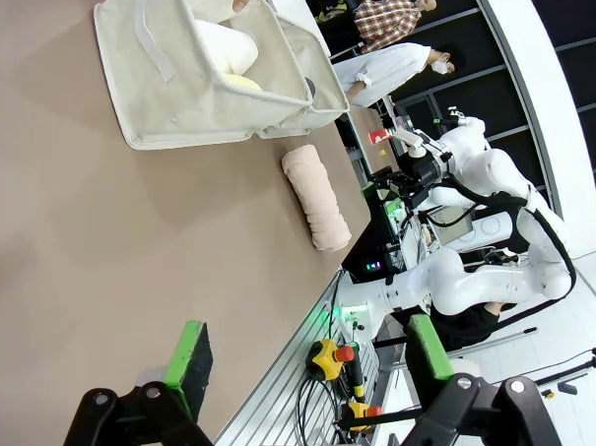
<question>Of the point at (458, 3) and the point at (45, 366), which is a longer way from the camera?</question>
<answer>point at (458, 3)</answer>
<question>Quick sanity check: the point at (65, 74) more than 600 millimeters out from the camera?</question>
<answer>no</answer>
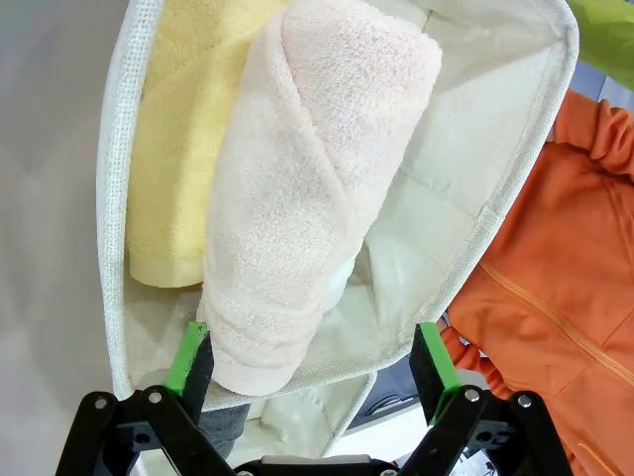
<question>Of the point at (365, 262) and the pale yellow towel located at (178, 149), which is a longer way from the camera?</question>
<answer>point at (365, 262)</answer>
<question>Quick sanity check: the pale pink towel located at (307, 188) more than 80 millimeters out from the camera?</question>
<answer>yes</answer>
